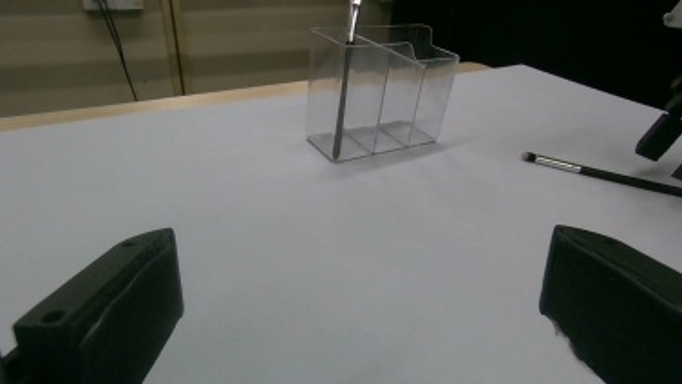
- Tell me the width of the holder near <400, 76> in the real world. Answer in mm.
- ~132 mm
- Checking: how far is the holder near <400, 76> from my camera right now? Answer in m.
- ~0.330 m
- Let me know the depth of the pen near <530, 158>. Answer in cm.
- ~38.3 cm
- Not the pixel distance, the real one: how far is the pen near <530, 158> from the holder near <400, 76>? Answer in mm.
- ~160 mm
